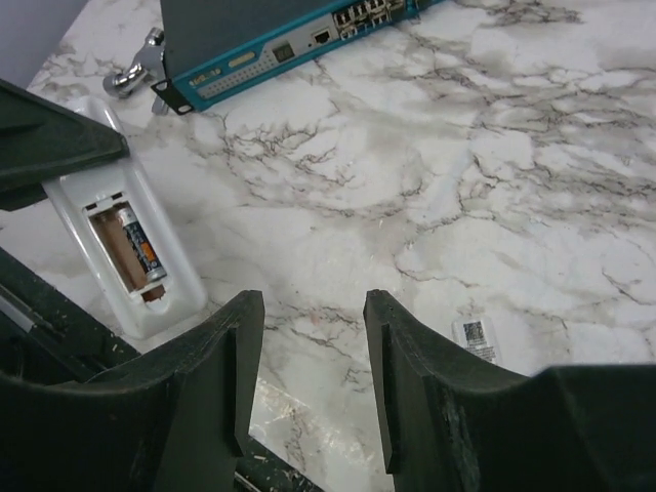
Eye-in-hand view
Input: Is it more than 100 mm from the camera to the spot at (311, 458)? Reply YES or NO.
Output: YES
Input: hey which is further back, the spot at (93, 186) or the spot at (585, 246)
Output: the spot at (585, 246)
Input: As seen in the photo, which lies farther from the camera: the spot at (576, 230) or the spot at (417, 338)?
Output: the spot at (576, 230)
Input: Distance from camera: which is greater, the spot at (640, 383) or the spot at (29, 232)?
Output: the spot at (29, 232)
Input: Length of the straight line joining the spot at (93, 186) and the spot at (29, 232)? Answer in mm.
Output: roughly 267 mm
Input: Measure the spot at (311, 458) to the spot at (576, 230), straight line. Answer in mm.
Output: roughly 223 mm
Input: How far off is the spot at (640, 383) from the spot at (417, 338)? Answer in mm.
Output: roughly 63 mm
